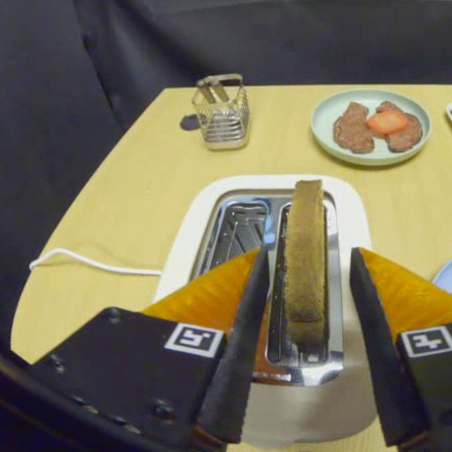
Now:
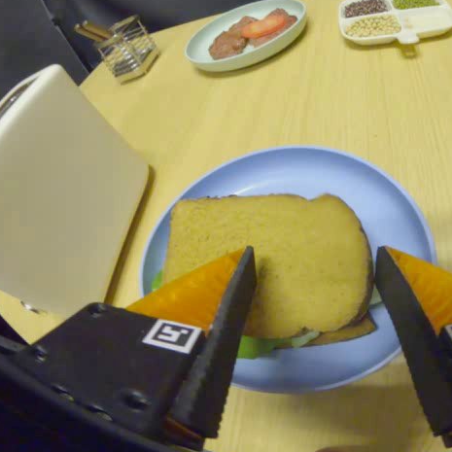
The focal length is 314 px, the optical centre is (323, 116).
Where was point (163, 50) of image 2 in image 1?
[254, 118]
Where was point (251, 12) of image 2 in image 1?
[357, 98]
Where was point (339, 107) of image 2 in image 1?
out of view
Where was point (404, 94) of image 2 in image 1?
out of view
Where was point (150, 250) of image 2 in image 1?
hidden
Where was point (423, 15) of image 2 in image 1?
out of view
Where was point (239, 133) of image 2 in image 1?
[423, 232]
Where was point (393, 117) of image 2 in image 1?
out of view
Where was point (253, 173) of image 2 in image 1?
out of view
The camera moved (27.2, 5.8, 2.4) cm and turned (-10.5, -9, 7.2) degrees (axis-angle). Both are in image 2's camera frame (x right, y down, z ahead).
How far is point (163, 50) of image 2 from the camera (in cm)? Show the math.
In image 1: (254, 118)
Lens distortion: too large to triangulate
Estimated depth ≈ 56.3 cm
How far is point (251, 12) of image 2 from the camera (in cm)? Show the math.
In image 1: (357, 98)
Lens distortion: too large to triangulate
Estimated depth ≈ 52.8 cm
